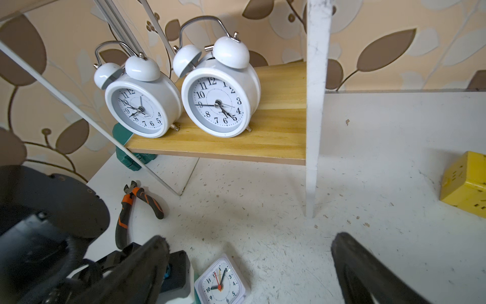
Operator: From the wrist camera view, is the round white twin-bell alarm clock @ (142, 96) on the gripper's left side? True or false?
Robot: true
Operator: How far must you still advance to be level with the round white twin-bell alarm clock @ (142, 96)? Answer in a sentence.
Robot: To be level with the round white twin-bell alarm clock @ (142, 96), the gripper must still advance 6.1in.
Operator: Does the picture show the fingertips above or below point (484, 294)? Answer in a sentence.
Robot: The fingertips appear above point (484, 294) in the picture.
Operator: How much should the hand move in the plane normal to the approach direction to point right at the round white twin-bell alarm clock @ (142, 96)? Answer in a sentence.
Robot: The sideways and vertical offset from the gripper's axis to the round white twin-bell alarm clock @ (142, 96) is 5.3in left and 1.9in up.
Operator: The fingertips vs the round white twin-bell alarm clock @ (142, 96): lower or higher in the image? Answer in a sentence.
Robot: In the image, the fingertips appear lower than the round white twin-bell alarm clock @ (142, 96).
